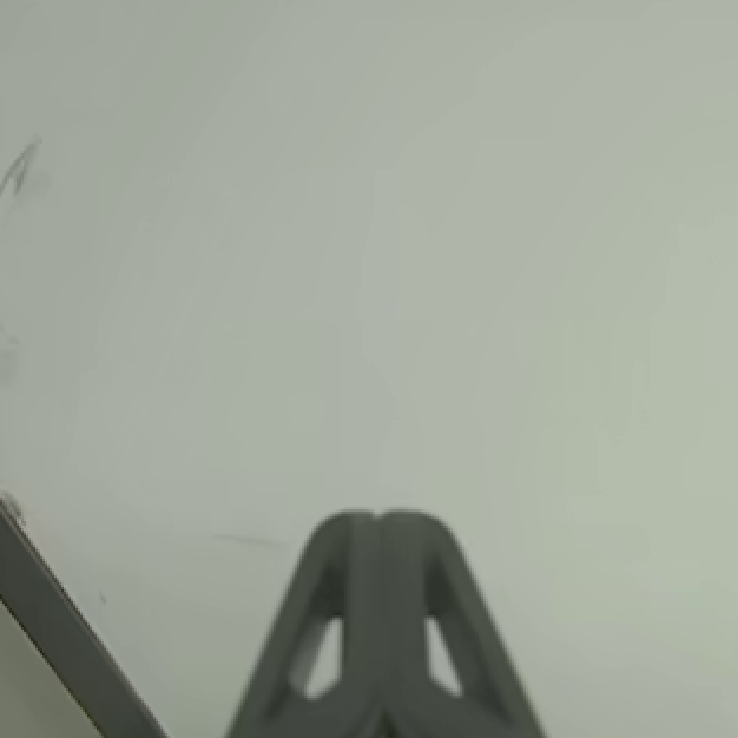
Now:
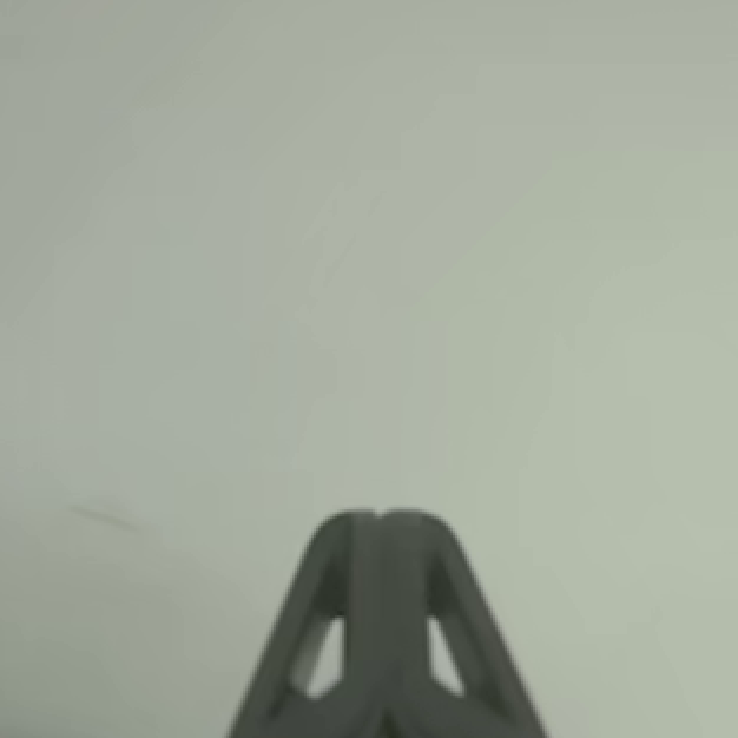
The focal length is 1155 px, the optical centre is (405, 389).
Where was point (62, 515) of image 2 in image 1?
[212, 546]
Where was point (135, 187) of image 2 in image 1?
[219, 223]
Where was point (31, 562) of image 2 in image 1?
[192, 595]
